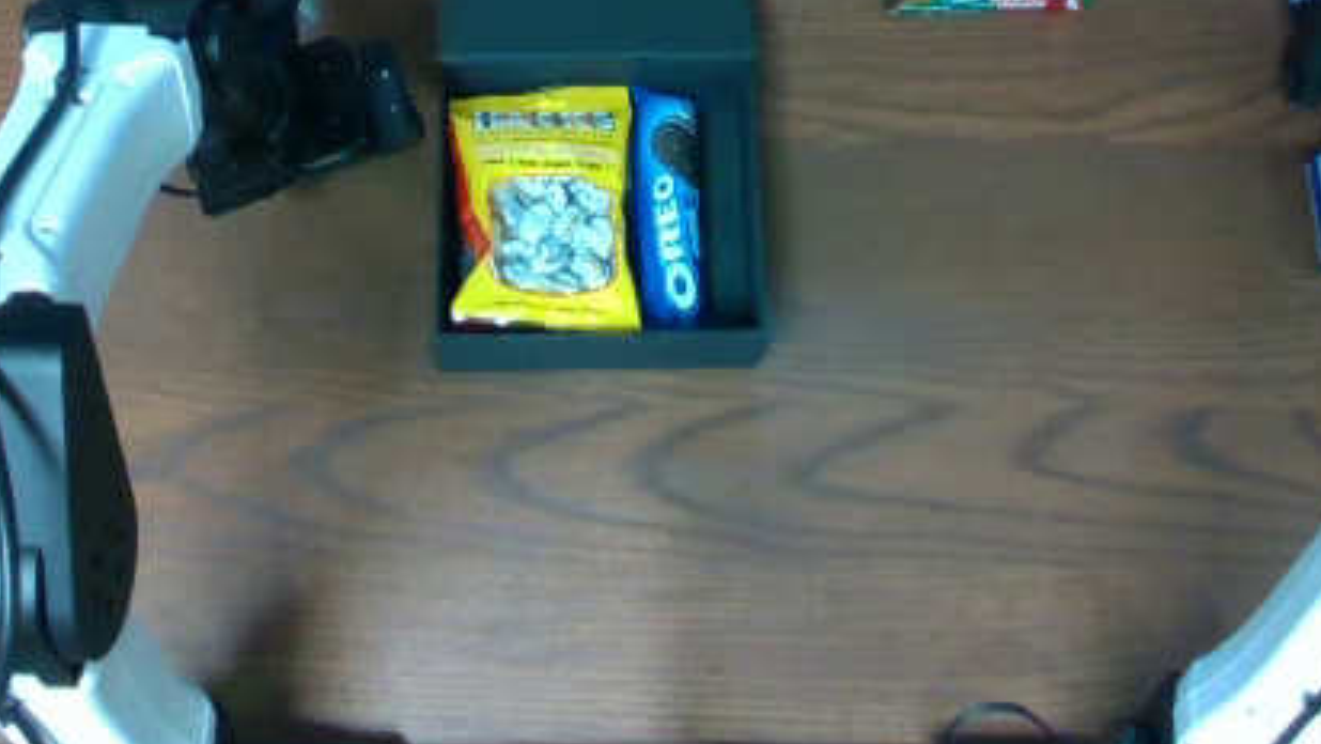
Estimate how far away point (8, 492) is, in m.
0.457
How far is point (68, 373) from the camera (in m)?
0.454
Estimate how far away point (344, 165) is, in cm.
80.5
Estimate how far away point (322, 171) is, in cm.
80.7
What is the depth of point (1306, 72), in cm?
89.0
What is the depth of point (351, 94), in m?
0.790
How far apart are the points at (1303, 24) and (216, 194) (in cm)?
66.3
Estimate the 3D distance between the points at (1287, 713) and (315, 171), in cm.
54.5
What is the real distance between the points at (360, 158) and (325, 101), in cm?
3.6
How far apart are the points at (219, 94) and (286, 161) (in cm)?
13.3
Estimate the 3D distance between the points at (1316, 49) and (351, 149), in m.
0.580
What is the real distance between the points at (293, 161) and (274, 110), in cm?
4.8
